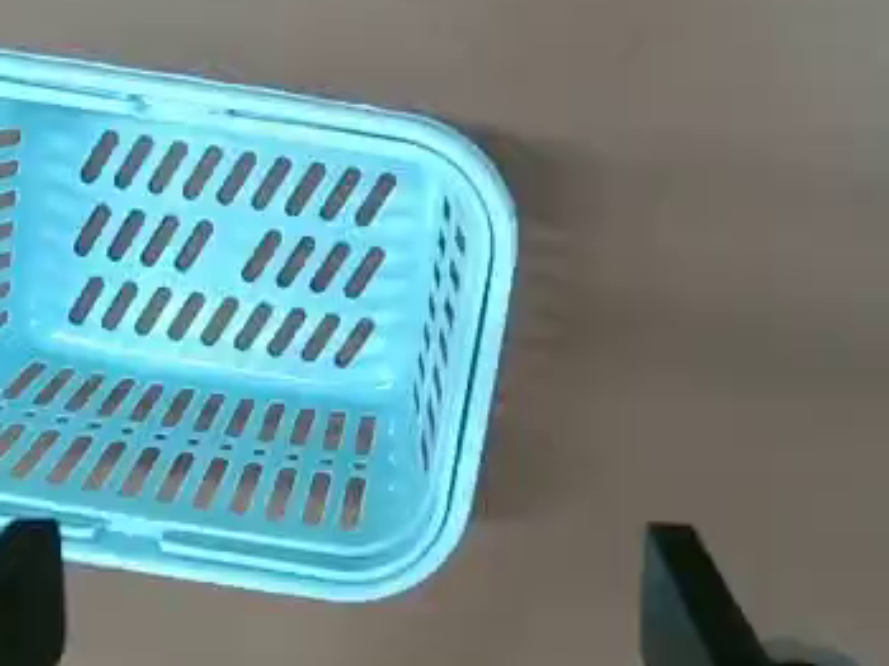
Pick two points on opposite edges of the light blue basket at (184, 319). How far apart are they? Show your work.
Actual size ≈ 23.4 cm
Opposite edges: (104, 562), (181, 80)
Apparent size = √((181 − 104)² + (562 − 80)²) = 488 px
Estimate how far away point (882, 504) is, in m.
0.642
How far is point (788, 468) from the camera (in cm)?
64.0
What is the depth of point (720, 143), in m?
0.602
